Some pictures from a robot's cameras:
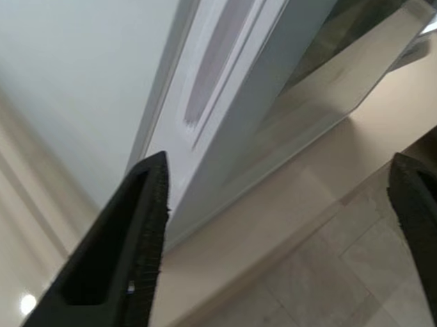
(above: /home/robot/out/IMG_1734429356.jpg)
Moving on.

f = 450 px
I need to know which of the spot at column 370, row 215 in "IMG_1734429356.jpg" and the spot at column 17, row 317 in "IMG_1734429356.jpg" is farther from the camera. spot at column 370, row 215 in "IMG_1734429356.jpg"
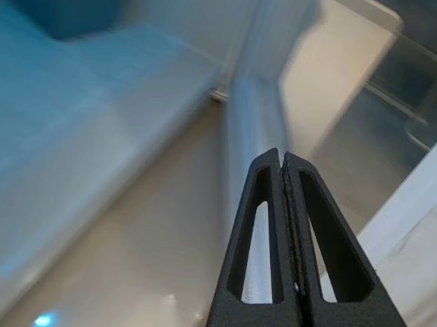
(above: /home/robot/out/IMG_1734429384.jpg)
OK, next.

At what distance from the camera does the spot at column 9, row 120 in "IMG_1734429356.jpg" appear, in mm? 429
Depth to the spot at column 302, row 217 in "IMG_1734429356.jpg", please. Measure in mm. 502
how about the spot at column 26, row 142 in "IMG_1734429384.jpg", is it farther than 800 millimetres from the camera No.
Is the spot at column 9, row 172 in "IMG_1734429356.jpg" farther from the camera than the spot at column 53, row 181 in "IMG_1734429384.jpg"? Yes.
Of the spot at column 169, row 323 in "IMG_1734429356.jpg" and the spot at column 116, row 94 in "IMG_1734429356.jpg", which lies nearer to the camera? spot at column 116, row 94 in "IMG_1734429356.jpg"
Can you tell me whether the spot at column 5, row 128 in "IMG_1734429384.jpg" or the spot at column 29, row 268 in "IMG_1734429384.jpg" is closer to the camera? spot at column 29, row 268 in "IMG_1734429384.jpg"
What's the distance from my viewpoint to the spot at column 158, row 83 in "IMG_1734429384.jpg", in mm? 455
